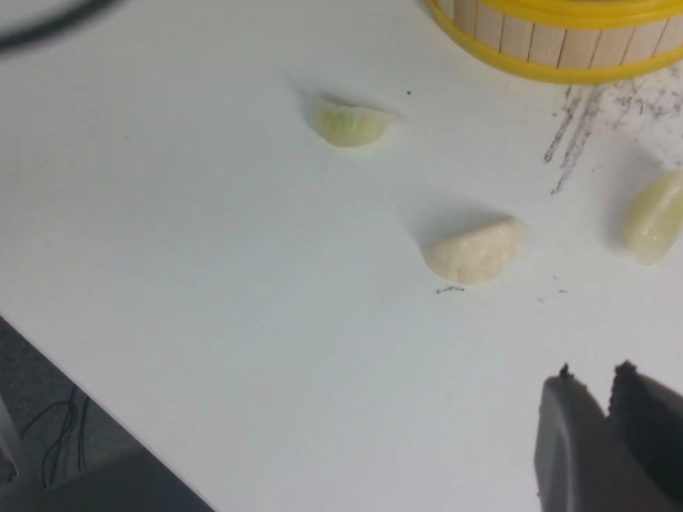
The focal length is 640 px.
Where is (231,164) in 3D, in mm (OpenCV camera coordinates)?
(-74, -62, 437)

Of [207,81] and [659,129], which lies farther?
[207,81]

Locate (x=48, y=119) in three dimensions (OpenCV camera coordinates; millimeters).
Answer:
(-215, -100, 477)

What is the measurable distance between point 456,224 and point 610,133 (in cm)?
10.9

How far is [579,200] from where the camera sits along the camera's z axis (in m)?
0.387

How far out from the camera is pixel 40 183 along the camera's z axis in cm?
45.9

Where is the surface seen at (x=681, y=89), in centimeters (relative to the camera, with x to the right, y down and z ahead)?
(20.7, -10.1, 39.9)

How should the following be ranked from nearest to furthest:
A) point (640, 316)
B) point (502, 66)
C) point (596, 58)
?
point (640, 316)
point (596, 58)
point (502, 66)

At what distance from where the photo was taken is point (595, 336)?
0.360m

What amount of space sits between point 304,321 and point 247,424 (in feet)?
0.227

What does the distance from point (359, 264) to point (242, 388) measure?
0.103 m

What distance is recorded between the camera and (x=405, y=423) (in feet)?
1.188

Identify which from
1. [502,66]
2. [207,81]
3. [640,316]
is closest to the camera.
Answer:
[640,316]

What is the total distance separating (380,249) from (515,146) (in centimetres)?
10.7

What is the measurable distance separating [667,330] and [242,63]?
32.4 cm

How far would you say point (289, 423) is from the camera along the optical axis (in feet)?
1.225

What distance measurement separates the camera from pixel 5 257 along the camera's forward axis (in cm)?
44.5

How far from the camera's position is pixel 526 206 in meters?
0.392

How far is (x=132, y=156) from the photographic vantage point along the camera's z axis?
453 mm

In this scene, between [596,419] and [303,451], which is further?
[303,451]

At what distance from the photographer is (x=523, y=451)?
346 millimetres

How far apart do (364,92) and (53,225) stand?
0.231 metres

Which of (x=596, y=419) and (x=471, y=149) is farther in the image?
(x=471, y=149)
